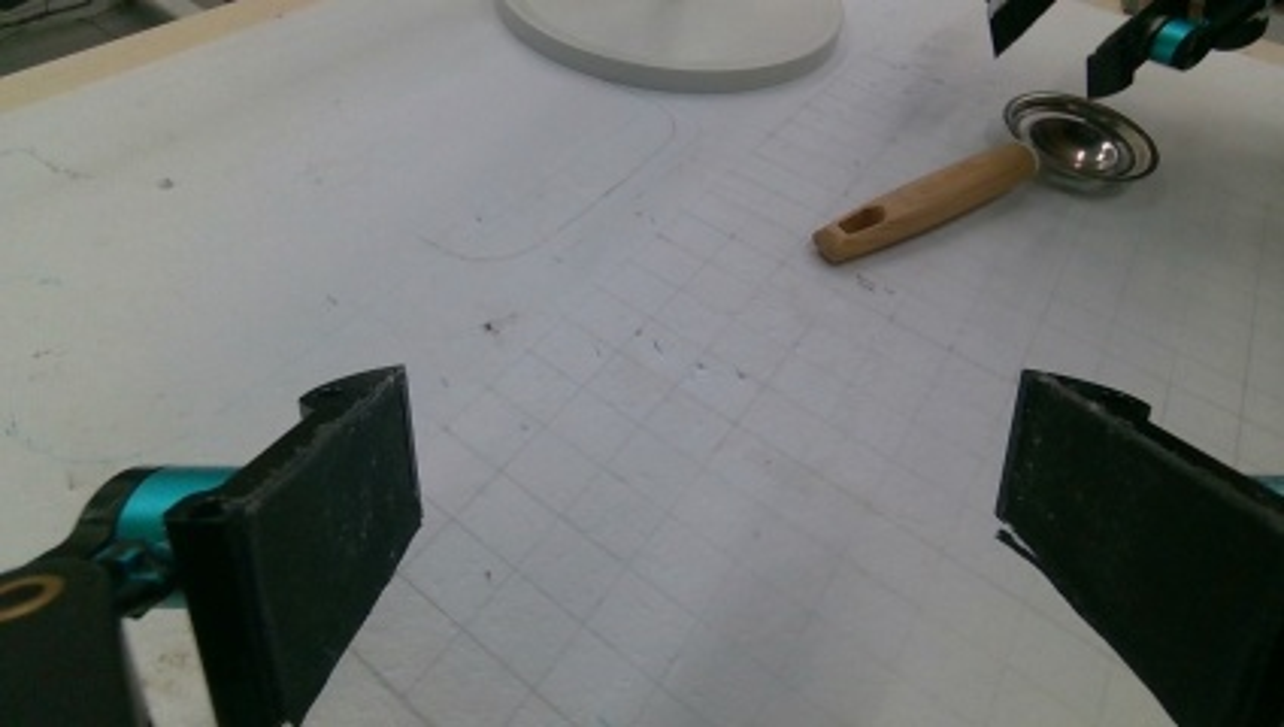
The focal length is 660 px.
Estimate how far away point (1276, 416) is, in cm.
23.3
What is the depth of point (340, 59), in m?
0.332
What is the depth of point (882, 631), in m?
0.173
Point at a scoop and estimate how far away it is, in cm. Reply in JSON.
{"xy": [1082, 143], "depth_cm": 31.8}
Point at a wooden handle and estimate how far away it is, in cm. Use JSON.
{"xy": [946, 192], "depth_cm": 27.3}
